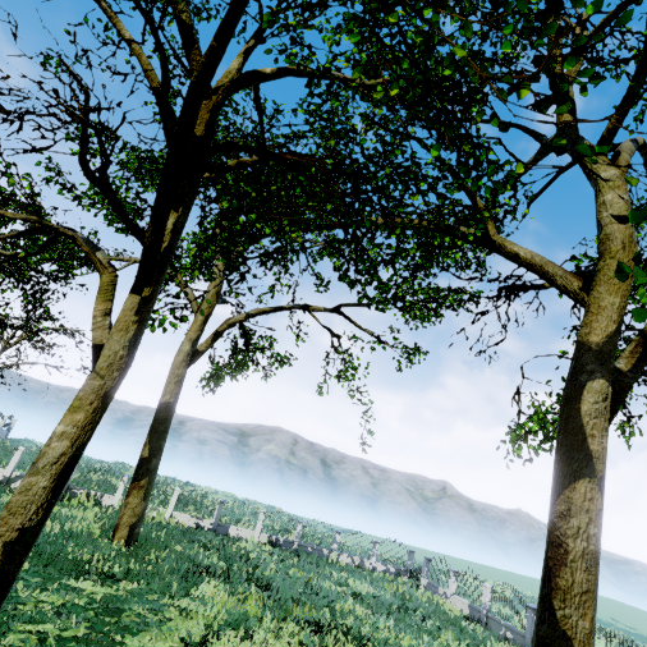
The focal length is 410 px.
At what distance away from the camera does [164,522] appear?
27646 mm

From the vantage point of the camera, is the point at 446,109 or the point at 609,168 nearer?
the point at 446,109

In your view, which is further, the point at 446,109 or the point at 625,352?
the point at 625,352

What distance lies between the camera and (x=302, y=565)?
26.3 meters

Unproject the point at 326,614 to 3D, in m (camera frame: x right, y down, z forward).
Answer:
(0.20, 12.36, 18.53)

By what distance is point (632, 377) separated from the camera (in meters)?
7.16

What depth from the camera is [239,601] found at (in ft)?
56.7

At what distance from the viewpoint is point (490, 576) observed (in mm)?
57690

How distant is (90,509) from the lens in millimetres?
24736

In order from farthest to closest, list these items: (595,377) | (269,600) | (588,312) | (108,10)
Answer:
(269,600) → (108,10) → (588,312) → (595,377)

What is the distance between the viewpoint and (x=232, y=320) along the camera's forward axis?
24.3m

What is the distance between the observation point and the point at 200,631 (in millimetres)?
13604

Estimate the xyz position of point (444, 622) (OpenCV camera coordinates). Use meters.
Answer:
(6.59, 15.94, 23.08)

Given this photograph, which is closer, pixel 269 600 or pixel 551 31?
pixel 551 31

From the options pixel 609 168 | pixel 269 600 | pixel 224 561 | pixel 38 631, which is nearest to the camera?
pixel 609 168

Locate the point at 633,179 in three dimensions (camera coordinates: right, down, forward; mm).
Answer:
(2214, -1035, 2768)

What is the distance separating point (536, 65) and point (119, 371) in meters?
8.27

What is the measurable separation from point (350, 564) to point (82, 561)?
20597 millimetres

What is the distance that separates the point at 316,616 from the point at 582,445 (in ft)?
50.4

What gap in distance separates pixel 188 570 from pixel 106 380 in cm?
1520

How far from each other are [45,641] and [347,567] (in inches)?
924

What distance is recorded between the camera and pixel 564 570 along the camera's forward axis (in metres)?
6.20

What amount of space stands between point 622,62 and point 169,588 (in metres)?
20.1
